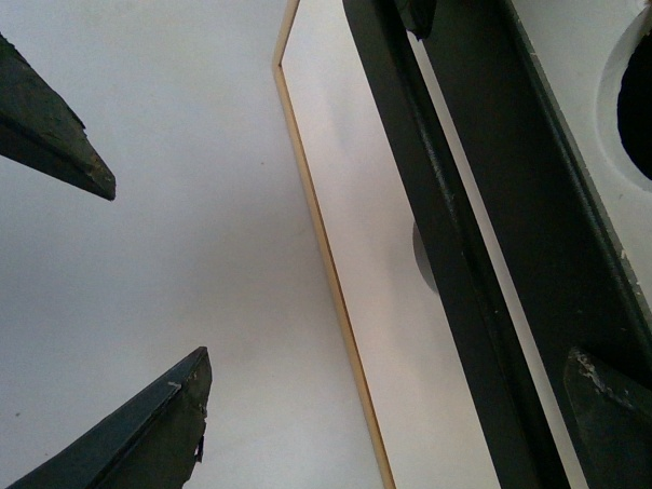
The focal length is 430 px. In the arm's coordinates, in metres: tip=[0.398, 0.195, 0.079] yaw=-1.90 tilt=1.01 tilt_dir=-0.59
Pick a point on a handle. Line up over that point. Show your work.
Handle: pixel (453, 270)
Going straight down, the gripper lands at: (255, 413)
Offset right in the image: about 0.007 m
Offset up in the image: about 0.015 m
Image right, in the arm's axes = (cos(yaw), sin(yaw)) = (cos(-1.90), sin(-1.90)) = (-0.323, -0.946)
Image up, in the arm's axes = (-sin(yaw), cos(yaw)) = (0.946, -0.323)
Move = offset right * image right + offset up * image up = 0.007 * (-0.323, -0.946) + 0.015 * (0.946, -0.323) = (0.012, -0.011) m
Target = tip + move = (0.398, 0.195) + (0.012, -0.011) = (0.410, 0.184) m
Distance to move = sqrt(0.012^2 + (-0.011)^2) = 0.016 m
Lined up before moving (within 0.02 m)? 0.016 < 0.02, so yes
